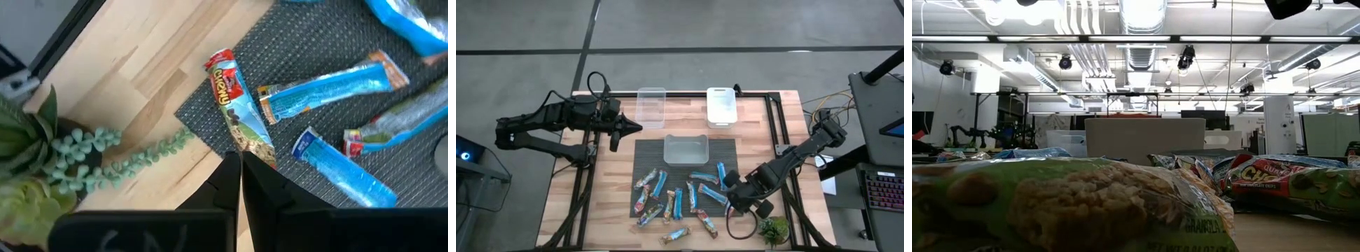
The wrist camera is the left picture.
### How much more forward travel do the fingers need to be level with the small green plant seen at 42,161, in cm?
About 5.7 centimeters.

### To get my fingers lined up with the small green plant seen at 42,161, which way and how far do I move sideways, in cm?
Left by 15.0 centimeters.

